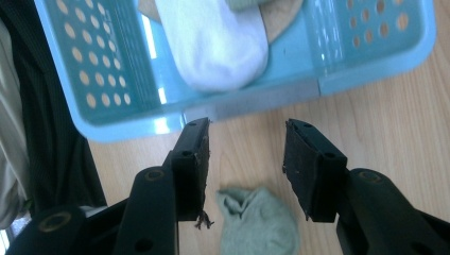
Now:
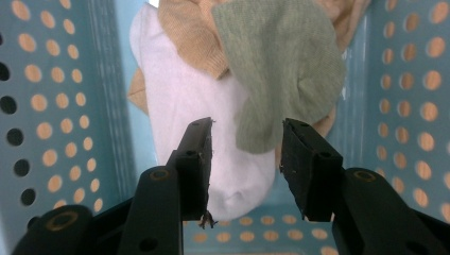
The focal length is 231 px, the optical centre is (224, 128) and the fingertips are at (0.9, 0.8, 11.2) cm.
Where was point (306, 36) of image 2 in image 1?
out of view
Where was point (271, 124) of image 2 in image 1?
out of view
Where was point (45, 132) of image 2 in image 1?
[70, 33]
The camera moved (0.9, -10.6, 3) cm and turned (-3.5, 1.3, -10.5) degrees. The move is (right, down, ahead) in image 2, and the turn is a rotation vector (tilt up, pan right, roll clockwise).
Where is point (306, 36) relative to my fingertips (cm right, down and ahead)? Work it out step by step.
Match in image 1: out of view, so can't triangulate
Estimated depth ~ 11.8 cm
Right of the camera = (x - centre x) * depth / focal length = (306 - 224) * 11.8 / 231 = 4.2 cm
Down from the camera = (y - centre y) * depth / focal length = (36 - 128) * 11.8 / 231 = -4.7 cm
Offset = (right, down, depth) - fingertips = (4.2, -4.7, 11.8) - (0.9, 0.8, 11.2) = (3.3, -5.5, 0.6) cm
Between the fingers? no
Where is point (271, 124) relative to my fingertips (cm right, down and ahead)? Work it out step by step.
Match in image 1: out of view, so can't triangulate
Estimated depth ~ 11.8 cm
Right of the camera = (x - centre x) * depth / focal length = (271 - 224) * 11.8 / 231 = 2.4 cm
Down from the camera = (y - centre y) * depth / focal length = (124 - 128) * 11.8 / 231 = -0.2 cm
Offset = (right, down, depth) - fingertips = (2.4, -0.2, 11.8) - (0.9, 0.8, 11.2) = (1.5, -1.0, 0.6) cm
Between the fingers? maybe
